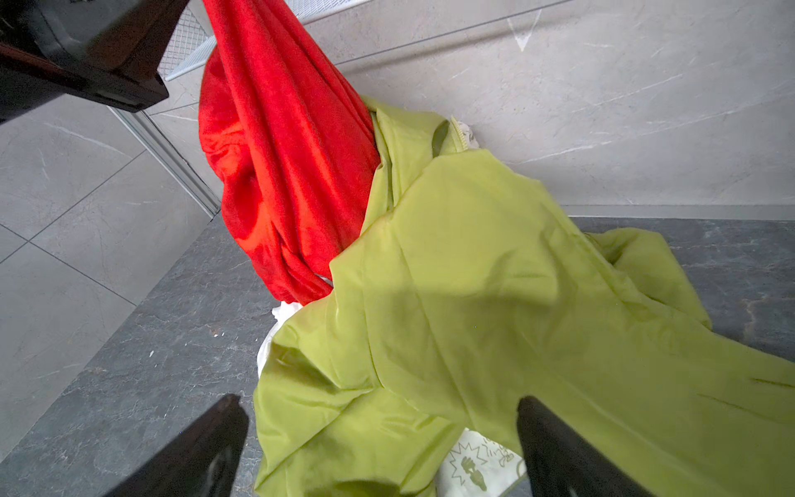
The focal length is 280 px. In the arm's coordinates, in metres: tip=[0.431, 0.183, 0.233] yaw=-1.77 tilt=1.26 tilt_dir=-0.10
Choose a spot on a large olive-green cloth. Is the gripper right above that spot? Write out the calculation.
Large olive-green cloth: pixel (377, 382)
Going straight down, the gripper lands at: (447, 484)
Error right in the image ≈ -0.036 m
Error up in the image ≈ 0.052 m
Image right, in the arm's axes = (cos(yaw), sin(yaw)) = (cos(-1.77), sin(-1.77)) = (-0.198, -0.980)
Image up, in the arm's axes = (-sin(yaw), cos(yaw)) = (0.980, -0.198)
Move = error right × image right + error up × image up = -0.036 × (-0.198, -0.980) + 0.052 × (0.980, -0.198) = (0.058, 0.025) m
New position = tip + move = (0.431, 0.183) + (0.058, 0.025) = (0.489, 0.208) m
Distance to move = √(0.058² + 0.025²) = 0.063 m
Lined up (within 0.02 m)? 0.063 ≥ 0.02, so no
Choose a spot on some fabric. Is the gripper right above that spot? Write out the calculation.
Fabric: pixel (285, 125)
Going straight down, the gripper lands at: (447, 484)
Error right in the image ≈ -0.054 m
Error up in the image ≈ 0.162 m
Image right, in the arm's axes = (cos(yaw), sin(yaw)) = (cos(-1.77), sin(-1.77)) = (-0.198, -0.980)
Image up, in the arm's axes = (-sin(yaw), cos(yaw)) = (0.980, -0.198)
Move = error right × image right + error up × image up = -0.054 × (-0.198, -0.980) + 0.162 × (0.980, -0.198) = (0.169, 0.021) m
New position = tip + move = (0.431, 0.183) + (0.169, 0.021) = (0.600, 0.204) m
Distance to move = √(0.169² + 0.021²) = 0.170 m
Lined up (within 0.02 m)? 0.170 ≥ 0.02, so no
